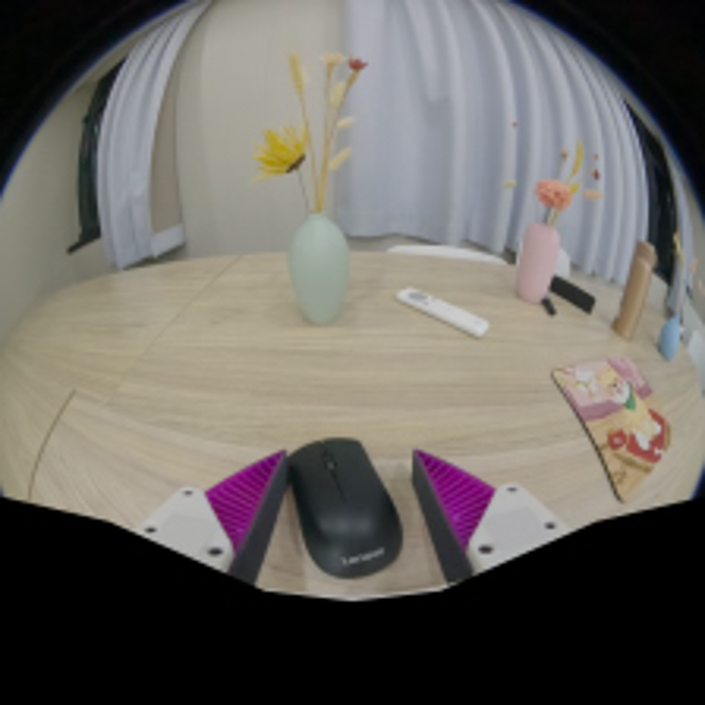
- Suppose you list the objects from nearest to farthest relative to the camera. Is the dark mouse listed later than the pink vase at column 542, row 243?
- no
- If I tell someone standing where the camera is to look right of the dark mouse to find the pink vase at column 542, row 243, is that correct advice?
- yes
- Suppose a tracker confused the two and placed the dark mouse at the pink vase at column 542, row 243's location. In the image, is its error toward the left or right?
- right
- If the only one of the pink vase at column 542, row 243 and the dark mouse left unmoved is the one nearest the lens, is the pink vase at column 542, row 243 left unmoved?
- no
